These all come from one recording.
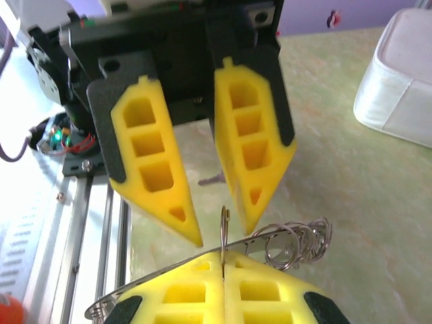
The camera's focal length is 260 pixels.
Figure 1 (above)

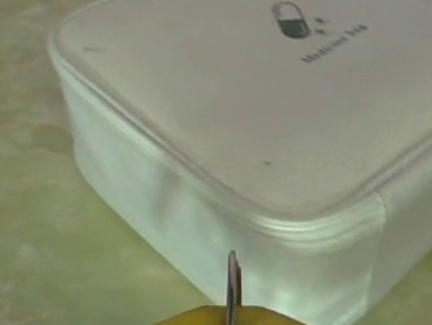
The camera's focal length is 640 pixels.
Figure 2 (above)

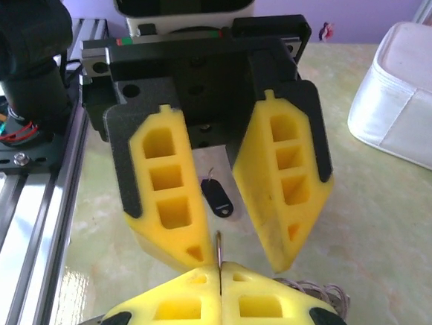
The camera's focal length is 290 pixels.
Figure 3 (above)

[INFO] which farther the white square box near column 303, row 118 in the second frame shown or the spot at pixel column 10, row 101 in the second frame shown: The spot at pixel column 10, row 101 in the second frame shown
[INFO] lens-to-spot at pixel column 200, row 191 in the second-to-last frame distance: 29 cm
